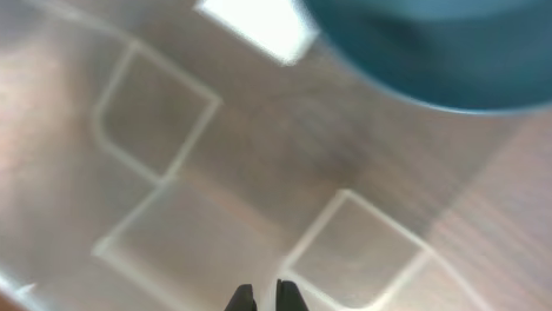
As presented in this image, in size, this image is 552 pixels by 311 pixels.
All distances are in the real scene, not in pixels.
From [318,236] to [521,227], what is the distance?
0.131 metres

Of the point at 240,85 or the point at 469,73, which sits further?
the point at 240,85

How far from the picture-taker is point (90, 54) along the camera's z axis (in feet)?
0.878

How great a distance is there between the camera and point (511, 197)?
0.819 ft

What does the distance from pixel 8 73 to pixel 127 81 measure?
0.319 feet

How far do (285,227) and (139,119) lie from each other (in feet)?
0.429

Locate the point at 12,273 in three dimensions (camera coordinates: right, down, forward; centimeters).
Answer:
(-22.6, 10.1, 31.1)

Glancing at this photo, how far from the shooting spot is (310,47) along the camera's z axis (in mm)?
246

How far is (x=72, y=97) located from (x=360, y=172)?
0.215m

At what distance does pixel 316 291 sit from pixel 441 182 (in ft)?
0.382

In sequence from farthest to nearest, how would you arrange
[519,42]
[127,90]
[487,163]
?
1. [127,90]
2. [487,163]
3. [519,42]

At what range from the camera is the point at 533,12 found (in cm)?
21.7

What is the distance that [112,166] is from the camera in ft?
0.921

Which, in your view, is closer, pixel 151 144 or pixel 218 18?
pixel 218 18

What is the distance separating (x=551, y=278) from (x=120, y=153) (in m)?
0.308

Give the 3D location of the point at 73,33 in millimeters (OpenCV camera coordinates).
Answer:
(-145, -87, 266)

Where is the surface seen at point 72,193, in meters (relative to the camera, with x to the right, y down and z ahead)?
(-0.159, 0.030, 0.289)

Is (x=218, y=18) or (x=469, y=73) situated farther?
(x=218, y=18)

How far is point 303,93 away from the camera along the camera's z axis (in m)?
0.253

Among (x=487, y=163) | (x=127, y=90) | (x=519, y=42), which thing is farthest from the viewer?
(x=127, y=90)

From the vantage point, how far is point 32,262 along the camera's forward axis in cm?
30.6

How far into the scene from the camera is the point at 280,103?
0.841ft

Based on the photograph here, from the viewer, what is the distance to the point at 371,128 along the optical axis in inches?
9.92
